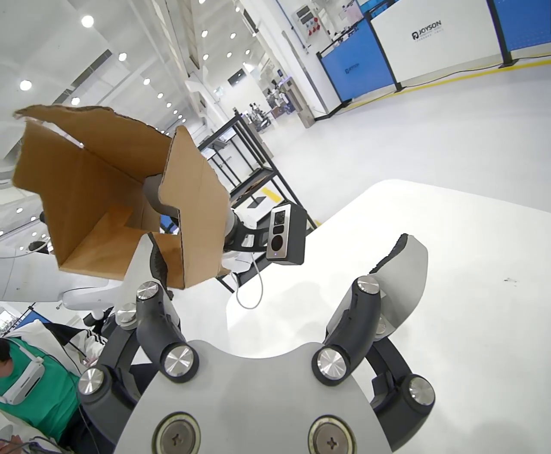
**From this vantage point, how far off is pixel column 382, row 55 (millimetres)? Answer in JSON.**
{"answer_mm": 2731}

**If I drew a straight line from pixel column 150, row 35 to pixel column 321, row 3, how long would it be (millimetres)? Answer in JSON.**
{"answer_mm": 3314}

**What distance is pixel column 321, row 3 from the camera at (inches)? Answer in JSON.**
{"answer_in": 144.6}

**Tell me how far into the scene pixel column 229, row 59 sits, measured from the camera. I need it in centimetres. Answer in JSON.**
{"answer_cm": 476.5}

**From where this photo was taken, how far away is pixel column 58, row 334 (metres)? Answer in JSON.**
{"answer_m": 0.771}

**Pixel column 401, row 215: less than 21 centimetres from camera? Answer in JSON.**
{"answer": false}

